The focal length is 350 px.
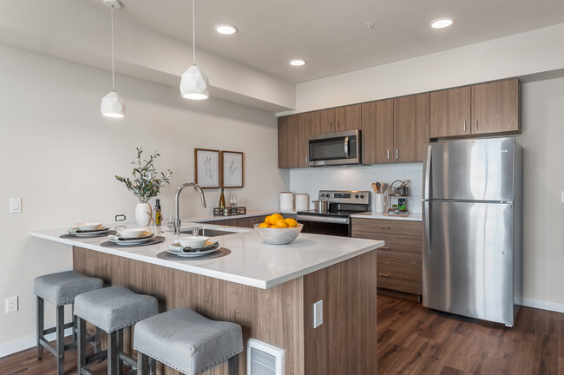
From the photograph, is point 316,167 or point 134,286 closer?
point 134,286

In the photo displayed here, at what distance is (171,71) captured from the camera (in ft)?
10.8

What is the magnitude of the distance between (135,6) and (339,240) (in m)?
2.31

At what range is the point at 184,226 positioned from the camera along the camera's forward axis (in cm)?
303

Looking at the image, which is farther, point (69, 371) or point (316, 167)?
point (316, 167)

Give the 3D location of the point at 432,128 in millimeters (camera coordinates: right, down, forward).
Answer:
(1592, -629, 3732)

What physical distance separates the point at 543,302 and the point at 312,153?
2.93 m

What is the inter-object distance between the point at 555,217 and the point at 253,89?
11.1 feet

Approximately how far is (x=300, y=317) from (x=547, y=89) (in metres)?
3.43

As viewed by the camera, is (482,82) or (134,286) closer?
(134,286)

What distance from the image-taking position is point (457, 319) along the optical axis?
3162 millimetres

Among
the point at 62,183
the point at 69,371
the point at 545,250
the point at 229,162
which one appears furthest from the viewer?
the point at 229,162

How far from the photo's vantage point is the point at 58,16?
2.54m

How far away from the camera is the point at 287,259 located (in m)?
1.61

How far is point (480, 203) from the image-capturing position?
119 inches

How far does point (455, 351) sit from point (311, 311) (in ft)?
5.39

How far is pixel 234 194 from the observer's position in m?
4.47

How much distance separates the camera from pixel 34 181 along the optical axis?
8.91ft

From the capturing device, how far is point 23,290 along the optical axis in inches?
105

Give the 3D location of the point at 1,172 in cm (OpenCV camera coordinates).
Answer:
(-202, -11, 254)

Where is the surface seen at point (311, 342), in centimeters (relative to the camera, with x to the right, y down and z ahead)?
(13, 68, 154)

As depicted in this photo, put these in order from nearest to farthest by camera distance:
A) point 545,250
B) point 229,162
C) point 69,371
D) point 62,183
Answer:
point 69,371
point 62,183
point 545,250
point 229,162

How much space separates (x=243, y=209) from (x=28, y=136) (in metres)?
2.20
